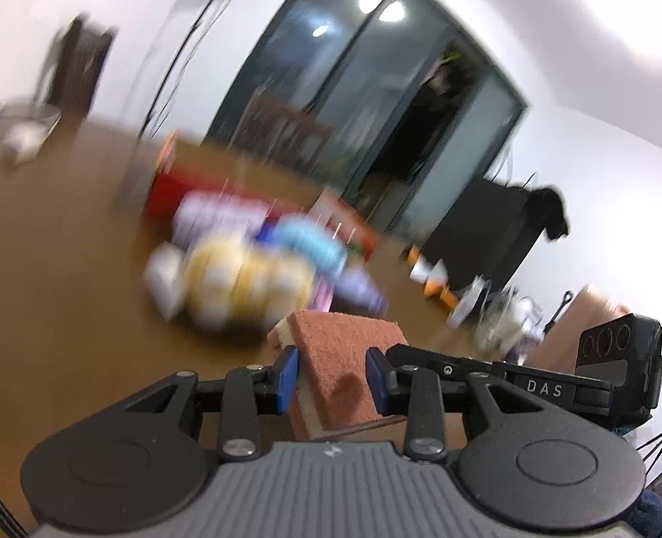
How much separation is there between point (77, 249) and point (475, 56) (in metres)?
3.06

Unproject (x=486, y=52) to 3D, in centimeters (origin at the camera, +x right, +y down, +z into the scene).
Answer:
(129.8, -182.6, 200.4)

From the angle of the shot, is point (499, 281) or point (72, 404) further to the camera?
point (499, 281)

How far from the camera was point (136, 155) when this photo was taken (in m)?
0.48

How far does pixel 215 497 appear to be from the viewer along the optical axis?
0.04 meters

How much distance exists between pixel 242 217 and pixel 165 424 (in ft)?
0.96

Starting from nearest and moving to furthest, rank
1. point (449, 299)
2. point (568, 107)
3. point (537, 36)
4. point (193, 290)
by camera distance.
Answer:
point (193, 290) → point (449, 299) → point (537, 36) → point (568, 107)

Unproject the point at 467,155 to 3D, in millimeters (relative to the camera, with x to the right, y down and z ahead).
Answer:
(1245, -1043, 2625)

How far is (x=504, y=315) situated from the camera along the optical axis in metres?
0.58

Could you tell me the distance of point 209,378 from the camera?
0.677ft

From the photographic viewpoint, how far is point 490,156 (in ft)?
8.80

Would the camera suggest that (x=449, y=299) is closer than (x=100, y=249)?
No

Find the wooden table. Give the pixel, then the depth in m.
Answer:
(70, 298), 0.180 m

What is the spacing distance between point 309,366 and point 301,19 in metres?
2.28

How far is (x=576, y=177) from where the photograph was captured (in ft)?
7.33

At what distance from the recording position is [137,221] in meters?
0.32

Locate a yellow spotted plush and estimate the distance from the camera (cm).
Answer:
(246, 284), 23.1 cm

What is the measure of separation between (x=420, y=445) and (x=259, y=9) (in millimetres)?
2169

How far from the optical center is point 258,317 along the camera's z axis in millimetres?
245
